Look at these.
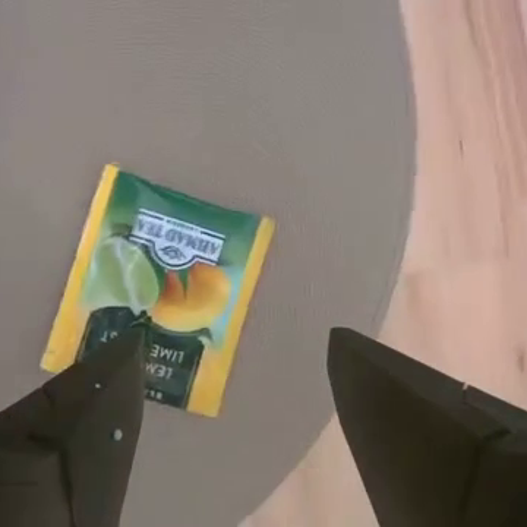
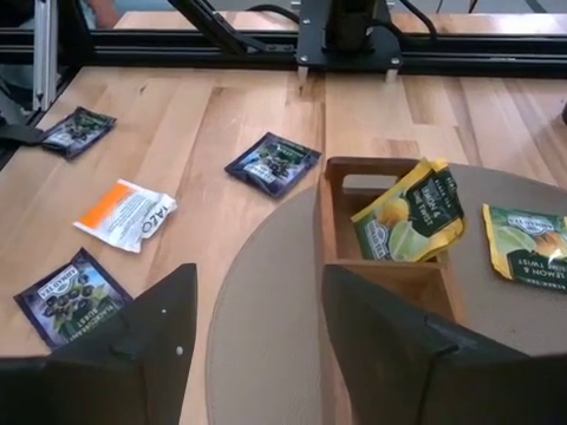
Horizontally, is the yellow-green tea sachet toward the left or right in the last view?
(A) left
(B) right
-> (B)
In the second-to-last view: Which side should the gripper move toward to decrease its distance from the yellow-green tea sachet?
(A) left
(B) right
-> (A)
